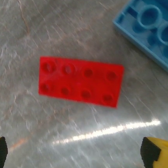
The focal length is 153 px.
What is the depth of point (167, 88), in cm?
11.9
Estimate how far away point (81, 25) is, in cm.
12.4
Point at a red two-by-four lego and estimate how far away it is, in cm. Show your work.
Location: (80, 87)
Edges: (38, 76), (120, 86)
Size in the image = √((120 - 38)² + (86 - 76)²) = 83 px
Actual size ≈ 6.3 cm
Depth = focal length · actual size / size in the image = 153 · 6.3 / 83 = 11.6 cm
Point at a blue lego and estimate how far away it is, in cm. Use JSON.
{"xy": [159, 27], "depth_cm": 9.3}
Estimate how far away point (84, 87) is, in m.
0.114
